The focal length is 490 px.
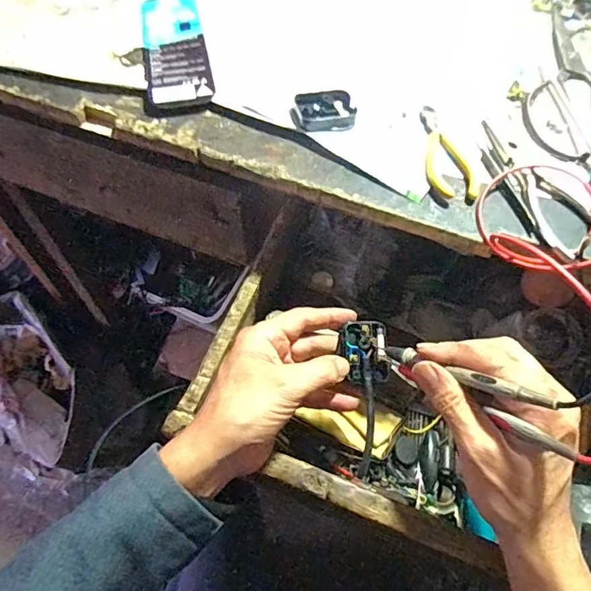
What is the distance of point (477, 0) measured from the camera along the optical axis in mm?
505

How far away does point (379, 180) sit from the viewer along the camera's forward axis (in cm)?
38.9

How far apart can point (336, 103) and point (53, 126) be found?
0.311 metres

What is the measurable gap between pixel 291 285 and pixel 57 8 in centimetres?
36.6

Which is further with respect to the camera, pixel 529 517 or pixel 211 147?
pixel 211 147

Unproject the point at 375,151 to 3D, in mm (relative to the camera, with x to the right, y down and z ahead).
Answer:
(66, -118, 401)

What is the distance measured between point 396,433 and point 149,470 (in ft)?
0.788

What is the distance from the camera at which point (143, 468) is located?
0.320 metres

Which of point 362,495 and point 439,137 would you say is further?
point 439,137

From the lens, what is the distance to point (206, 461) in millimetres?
315

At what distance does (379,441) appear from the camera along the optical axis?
45.5cm

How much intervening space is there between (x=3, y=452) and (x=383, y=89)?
3.554 ft

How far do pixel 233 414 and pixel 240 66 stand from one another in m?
0.311

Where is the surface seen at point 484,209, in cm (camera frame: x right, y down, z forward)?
(14.5, -6.6, 37.2)

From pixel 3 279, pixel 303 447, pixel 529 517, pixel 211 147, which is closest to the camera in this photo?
pixel 529 517

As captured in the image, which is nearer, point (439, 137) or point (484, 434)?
point (484, 434)

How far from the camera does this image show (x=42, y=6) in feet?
1.626

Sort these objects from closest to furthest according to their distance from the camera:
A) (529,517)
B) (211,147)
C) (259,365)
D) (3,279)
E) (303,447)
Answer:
(529,517) < (259,365) < (211,147) < (303,447) < (3,279)

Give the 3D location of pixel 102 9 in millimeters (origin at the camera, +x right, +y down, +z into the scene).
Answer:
(-196, -290, 494)

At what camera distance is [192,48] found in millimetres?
458

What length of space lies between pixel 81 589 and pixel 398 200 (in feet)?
1.117

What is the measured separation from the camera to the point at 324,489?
358mm

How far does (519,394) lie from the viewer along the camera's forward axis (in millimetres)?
273
